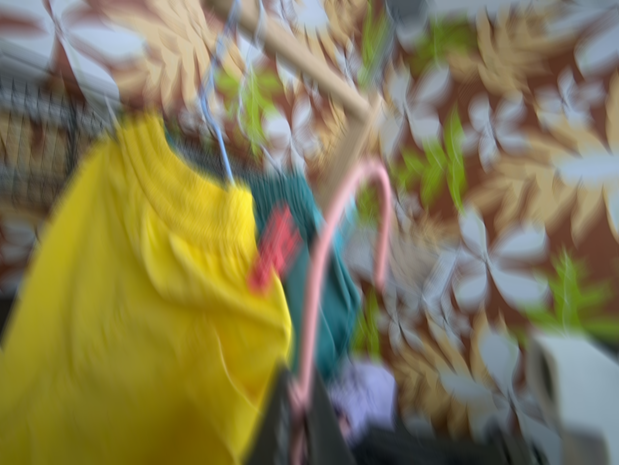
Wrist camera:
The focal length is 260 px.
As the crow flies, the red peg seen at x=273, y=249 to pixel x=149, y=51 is 49 cm.
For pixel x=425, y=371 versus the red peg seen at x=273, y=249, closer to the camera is the red peg seen at x=273, y=249.
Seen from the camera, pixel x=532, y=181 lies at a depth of 58 cm.
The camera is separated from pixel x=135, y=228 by 22 cm.
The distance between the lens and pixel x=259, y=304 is 16 cm.
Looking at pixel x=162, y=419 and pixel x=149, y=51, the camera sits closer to pixel x=162, y=419.
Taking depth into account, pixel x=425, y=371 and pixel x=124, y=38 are 92 cm apart.
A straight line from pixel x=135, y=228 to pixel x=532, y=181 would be 73 cm long.
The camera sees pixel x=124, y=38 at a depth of 42 cm.
